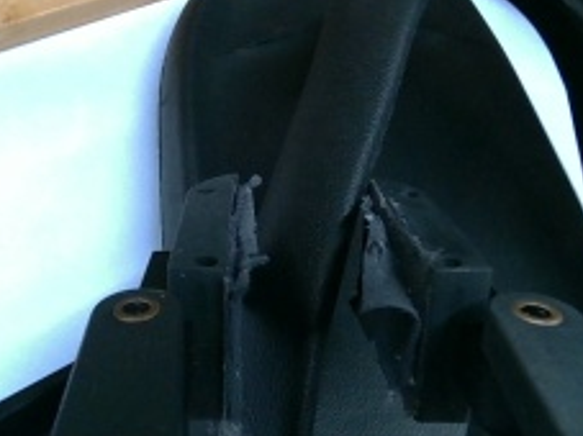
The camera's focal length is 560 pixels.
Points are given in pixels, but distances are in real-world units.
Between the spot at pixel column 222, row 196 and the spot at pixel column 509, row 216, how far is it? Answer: 4.9 inches
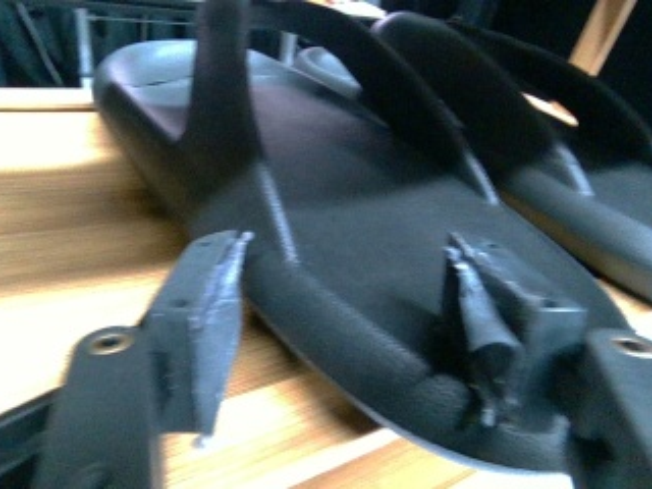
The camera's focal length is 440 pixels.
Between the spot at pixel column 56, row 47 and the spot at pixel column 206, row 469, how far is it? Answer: 76.5 inches
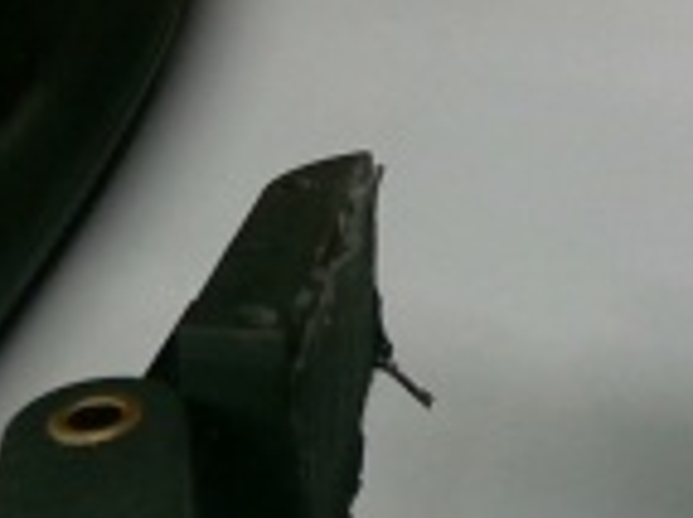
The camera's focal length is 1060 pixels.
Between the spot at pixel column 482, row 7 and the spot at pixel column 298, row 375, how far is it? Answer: 5.4 inches
